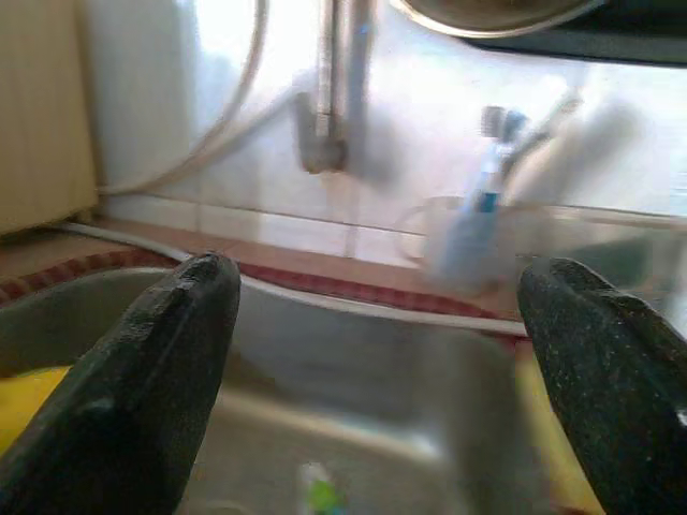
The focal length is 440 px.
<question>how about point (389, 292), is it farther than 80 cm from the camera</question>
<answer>no</answer>
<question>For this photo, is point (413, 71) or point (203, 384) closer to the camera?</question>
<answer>point (203, 384)</answer>
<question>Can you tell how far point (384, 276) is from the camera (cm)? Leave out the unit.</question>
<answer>42.1</answer>
